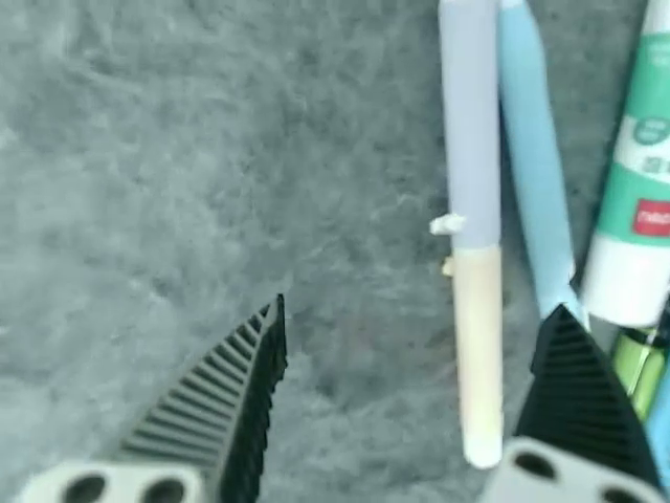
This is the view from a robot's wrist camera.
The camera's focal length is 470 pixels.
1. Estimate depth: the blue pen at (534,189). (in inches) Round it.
About 5 inches
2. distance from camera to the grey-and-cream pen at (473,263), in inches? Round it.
About 5 inches
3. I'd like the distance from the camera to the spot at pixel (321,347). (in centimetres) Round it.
About 13 centimetres
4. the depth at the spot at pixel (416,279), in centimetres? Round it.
About 13 centimetres
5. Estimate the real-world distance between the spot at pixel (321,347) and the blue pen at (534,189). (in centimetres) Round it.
About 7 centimetres
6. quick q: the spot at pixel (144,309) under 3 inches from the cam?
No
